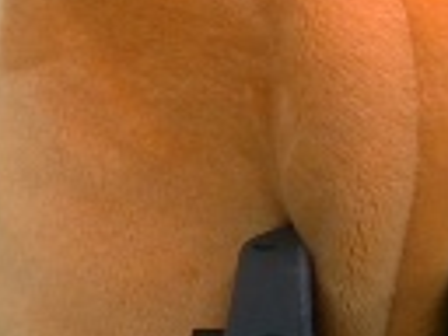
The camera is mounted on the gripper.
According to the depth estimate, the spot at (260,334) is 7.4 cm from the camera.
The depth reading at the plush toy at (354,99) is 8.5 cm.
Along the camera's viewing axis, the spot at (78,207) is 10.4 cm out.
